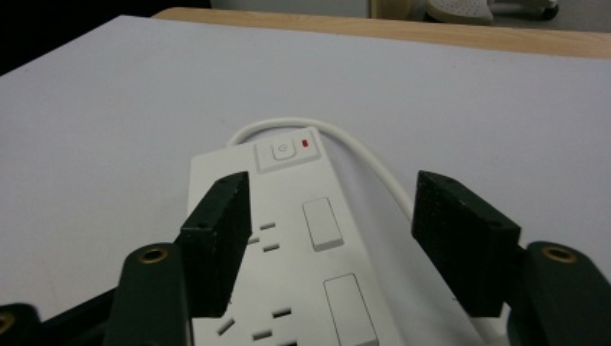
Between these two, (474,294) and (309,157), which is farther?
(309,157)

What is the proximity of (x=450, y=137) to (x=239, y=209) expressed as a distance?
17.7 centimetres

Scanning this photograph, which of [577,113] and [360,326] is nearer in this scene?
[360,326]

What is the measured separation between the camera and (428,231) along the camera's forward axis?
0.312ft

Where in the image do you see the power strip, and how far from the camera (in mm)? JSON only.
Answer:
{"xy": [303, 238], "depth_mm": 148}

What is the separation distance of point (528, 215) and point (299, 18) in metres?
0.40

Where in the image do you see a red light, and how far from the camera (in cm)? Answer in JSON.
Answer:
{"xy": [306, 143], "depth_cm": 19.1}

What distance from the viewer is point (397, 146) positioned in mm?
217

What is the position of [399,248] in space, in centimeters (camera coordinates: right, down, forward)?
(5.0, 3.9, 16.4)

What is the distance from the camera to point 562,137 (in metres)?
0.20

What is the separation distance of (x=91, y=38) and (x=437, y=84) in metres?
0.49

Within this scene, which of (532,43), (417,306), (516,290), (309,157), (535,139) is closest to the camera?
(516,290)

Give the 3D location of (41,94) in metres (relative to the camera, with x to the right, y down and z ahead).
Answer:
(-0.300, -0.091, 0.354)

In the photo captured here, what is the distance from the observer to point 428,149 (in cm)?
21.0

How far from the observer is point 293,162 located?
0.18 meters

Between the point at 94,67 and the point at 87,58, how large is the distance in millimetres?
39

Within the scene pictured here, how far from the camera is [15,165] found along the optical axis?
0.27m

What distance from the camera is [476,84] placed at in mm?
251

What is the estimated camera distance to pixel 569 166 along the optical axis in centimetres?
18.4
